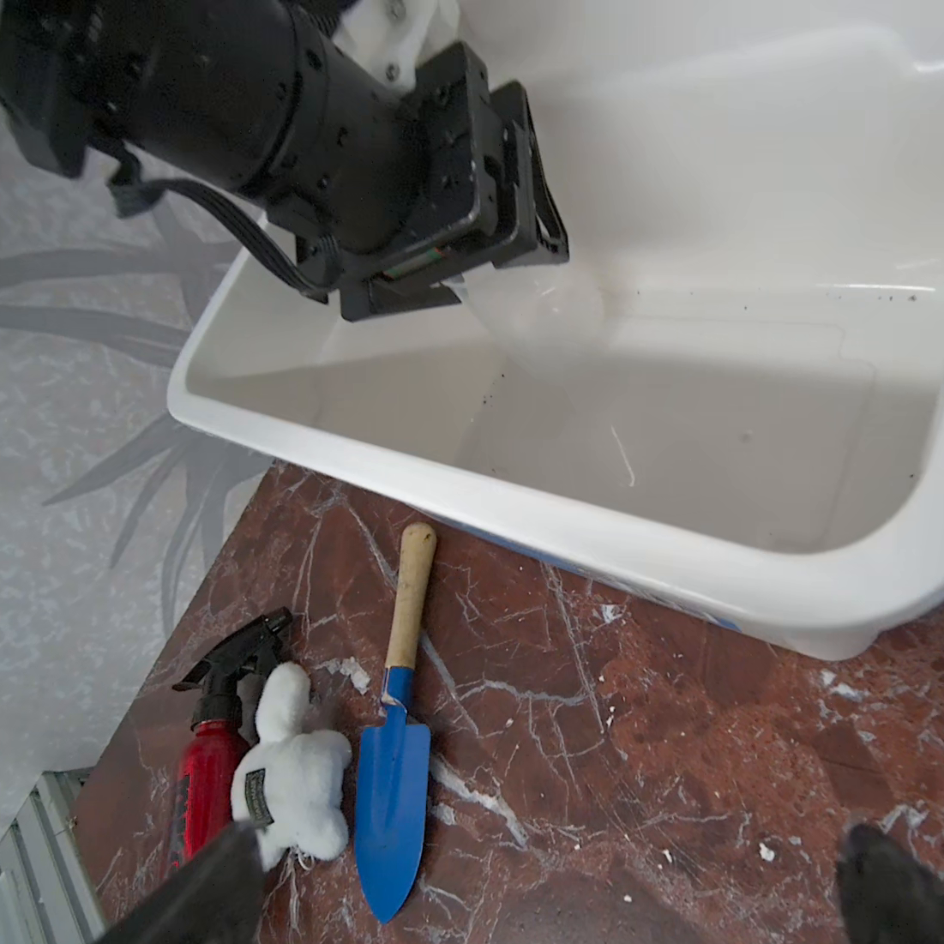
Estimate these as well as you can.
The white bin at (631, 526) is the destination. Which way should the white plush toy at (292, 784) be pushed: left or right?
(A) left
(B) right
(B) right
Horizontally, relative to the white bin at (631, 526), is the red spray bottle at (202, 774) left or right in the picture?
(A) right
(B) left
(B) left
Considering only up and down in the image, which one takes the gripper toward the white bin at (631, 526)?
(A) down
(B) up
(B) up
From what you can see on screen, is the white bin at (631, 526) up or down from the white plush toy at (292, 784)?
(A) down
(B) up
(B) up
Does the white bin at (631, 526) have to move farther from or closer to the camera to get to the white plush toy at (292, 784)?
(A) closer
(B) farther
(B) farther
